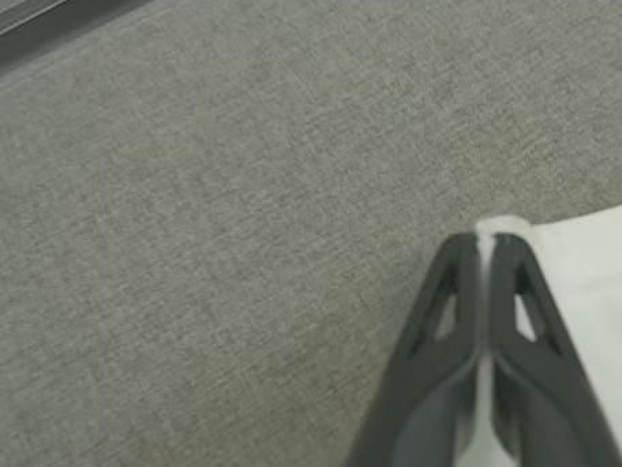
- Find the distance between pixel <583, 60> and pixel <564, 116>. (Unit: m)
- 0.020 m
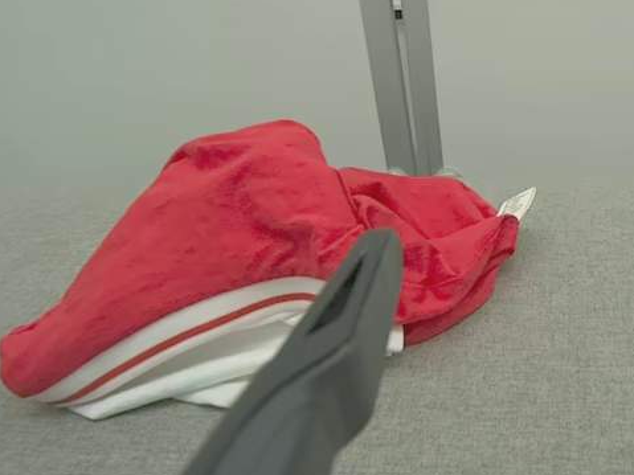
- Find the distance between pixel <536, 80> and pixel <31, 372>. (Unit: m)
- 0.616 m
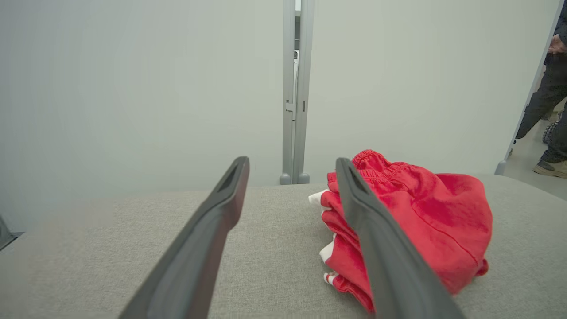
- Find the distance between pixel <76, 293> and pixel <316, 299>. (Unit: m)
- 0.273 m
